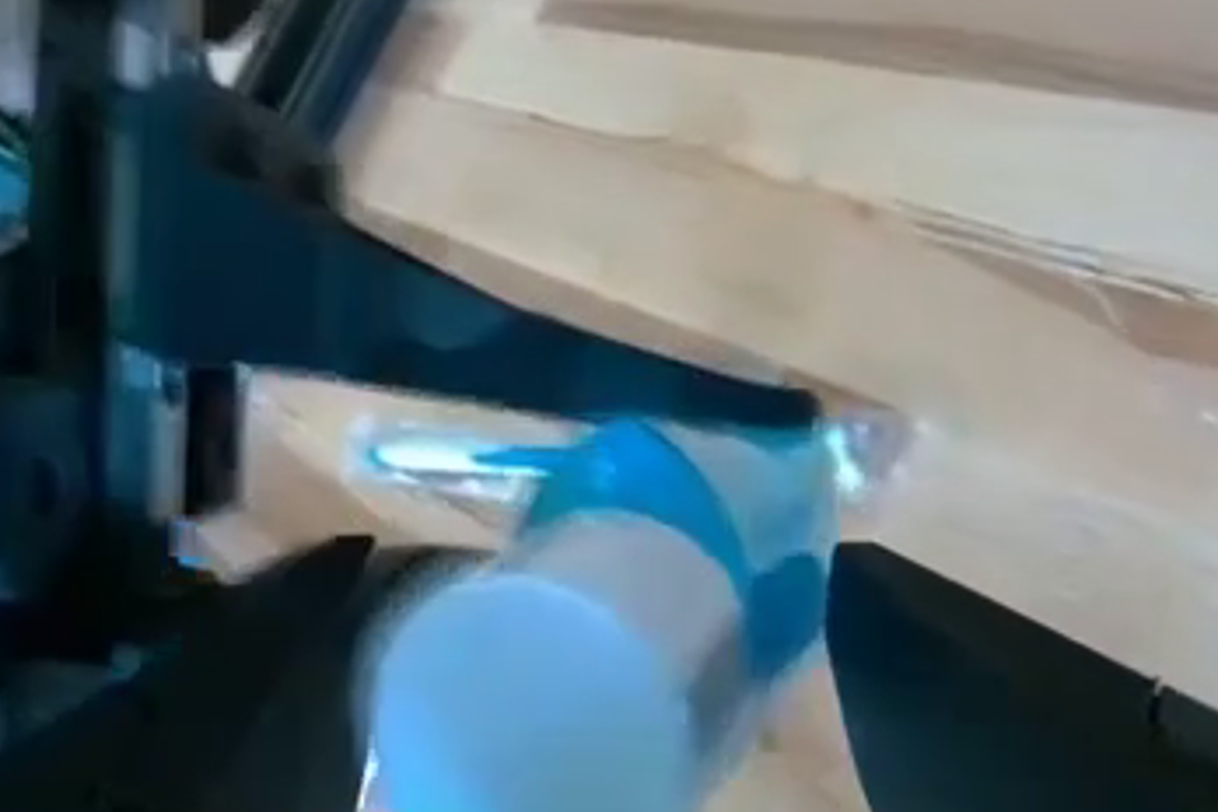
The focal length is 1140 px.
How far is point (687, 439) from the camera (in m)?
0.10
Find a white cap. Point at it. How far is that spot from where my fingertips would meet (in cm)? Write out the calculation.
Where the fingertips would meet: pixel (616, 611), depth ~ 11.0 cm
White cap: pixel (540, 722), depth ~ 7.1 cm
Forward = object depth - fingertip depth = 7.1 - 11.0 = -3.9 cm
Right of the fingertips ~ -0.8 cm
Down from the fingertips ~ 0.0 cm
Total distance = sqrt(forward**2 + right**2 + down**2) = sqrt((-3.9)**2 + (-0.8)**2 + 0.0**2) = 4.0 cm
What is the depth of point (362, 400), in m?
0.42
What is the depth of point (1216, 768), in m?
0.06
